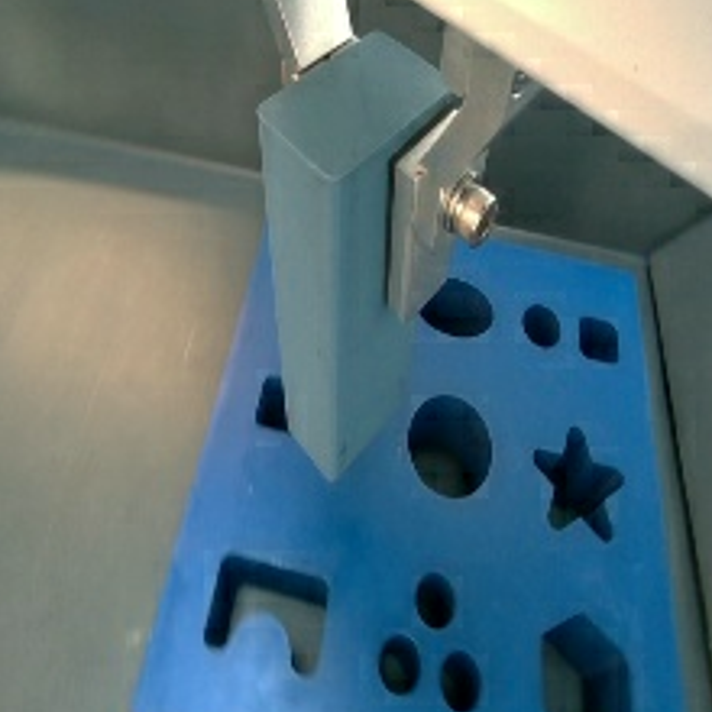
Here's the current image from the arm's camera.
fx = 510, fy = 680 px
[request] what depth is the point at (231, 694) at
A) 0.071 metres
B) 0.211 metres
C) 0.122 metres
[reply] B) 0.211 metres
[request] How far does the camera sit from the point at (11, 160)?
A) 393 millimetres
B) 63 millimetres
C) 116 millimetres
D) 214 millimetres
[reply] A) 393 millimetres
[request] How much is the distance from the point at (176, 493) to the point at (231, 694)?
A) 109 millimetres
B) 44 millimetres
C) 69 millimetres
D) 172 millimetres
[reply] A) 109 millimetres
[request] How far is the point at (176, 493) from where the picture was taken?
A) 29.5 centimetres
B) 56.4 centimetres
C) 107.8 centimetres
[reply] A) 29.5 centimetres
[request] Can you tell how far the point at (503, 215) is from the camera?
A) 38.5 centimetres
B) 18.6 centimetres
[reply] A) 38.5 centimetres
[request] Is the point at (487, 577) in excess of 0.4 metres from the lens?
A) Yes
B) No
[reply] B) No
